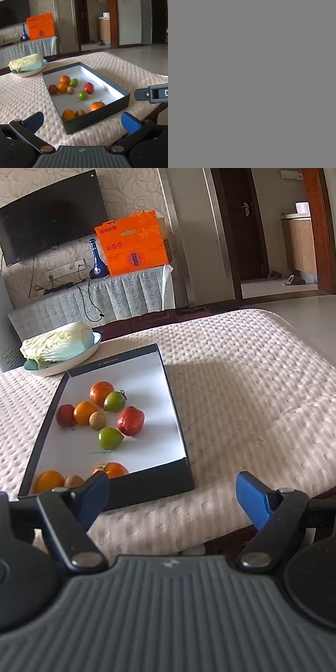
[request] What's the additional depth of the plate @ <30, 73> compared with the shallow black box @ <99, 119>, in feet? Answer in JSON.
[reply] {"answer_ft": 0.8}
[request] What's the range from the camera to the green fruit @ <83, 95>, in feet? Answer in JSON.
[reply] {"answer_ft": 1.1}
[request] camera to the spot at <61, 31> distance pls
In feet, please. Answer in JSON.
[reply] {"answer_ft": 6.9}
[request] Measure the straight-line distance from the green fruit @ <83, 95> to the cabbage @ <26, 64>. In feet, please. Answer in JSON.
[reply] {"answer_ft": 1.2}
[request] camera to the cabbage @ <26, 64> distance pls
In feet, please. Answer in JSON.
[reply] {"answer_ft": 1.8}
